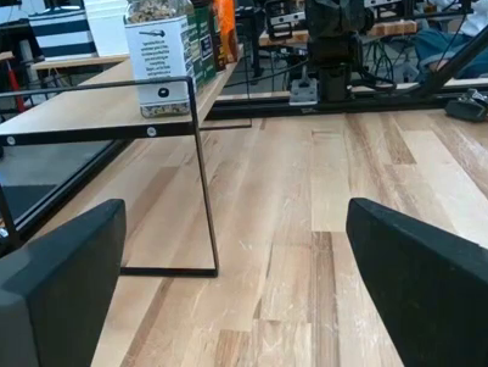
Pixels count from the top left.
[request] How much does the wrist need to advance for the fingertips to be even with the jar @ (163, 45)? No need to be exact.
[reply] 21 cm
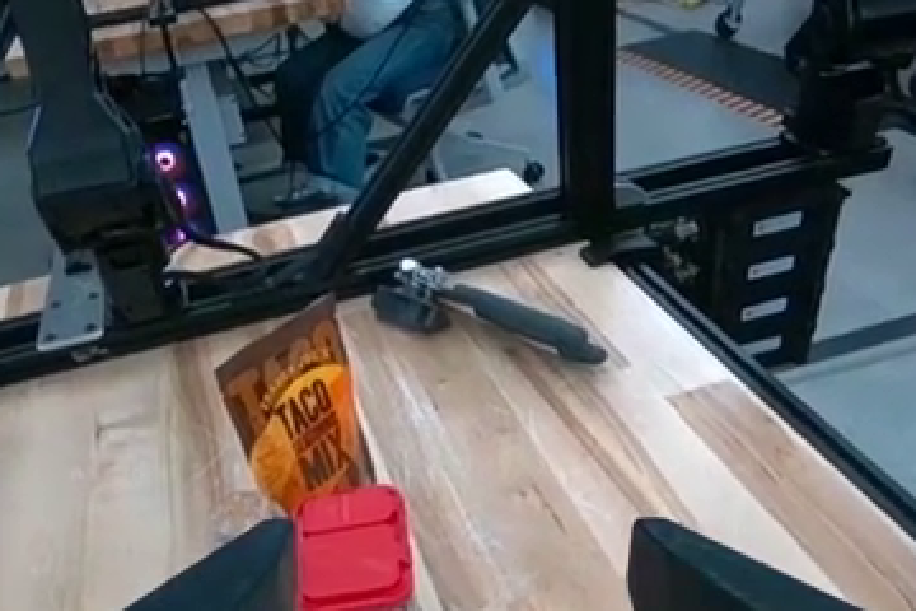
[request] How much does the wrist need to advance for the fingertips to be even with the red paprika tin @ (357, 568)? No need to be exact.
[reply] 18 cm
